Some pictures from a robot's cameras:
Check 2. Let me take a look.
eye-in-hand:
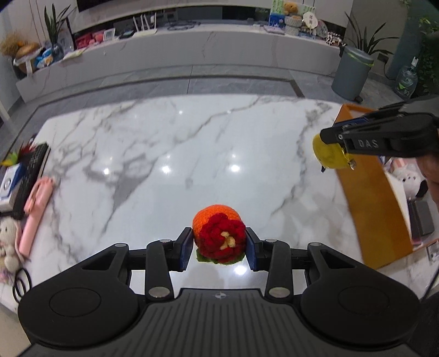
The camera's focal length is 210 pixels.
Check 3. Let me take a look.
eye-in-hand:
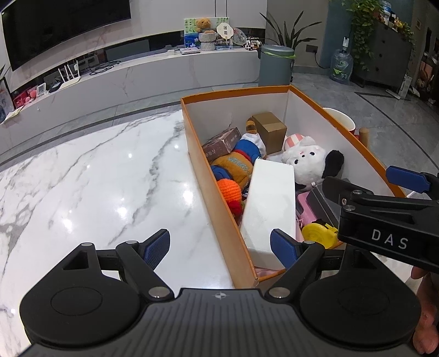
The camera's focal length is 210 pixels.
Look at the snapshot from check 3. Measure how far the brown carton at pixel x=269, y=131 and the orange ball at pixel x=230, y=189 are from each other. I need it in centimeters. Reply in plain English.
Around 15.7cm, point to point.
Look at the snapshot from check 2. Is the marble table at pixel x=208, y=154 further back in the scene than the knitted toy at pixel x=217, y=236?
yes
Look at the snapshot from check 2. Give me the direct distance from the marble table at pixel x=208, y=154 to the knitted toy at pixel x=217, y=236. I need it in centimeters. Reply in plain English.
Close to 33.1cm.
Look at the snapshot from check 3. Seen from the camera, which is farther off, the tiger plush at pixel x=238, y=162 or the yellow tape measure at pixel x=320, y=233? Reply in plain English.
Farther: the tiger plush
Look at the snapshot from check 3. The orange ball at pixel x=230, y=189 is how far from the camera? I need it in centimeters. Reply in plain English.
Approximately 25.2cm.
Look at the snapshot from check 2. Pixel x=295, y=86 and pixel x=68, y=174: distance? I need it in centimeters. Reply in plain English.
About 150.2cm apart.
